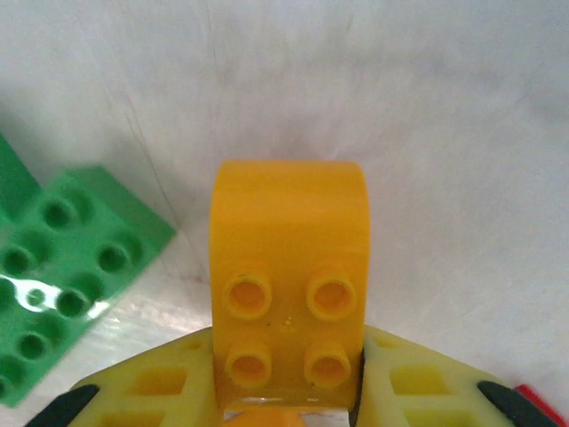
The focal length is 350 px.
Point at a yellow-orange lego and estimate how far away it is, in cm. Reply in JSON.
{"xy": [289, 239], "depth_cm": 6.8}
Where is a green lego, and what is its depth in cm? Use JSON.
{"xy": [82, 242], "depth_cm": 8.7}
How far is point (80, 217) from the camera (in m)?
0.09
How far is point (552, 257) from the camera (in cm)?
11.8
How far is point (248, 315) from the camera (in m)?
0.07
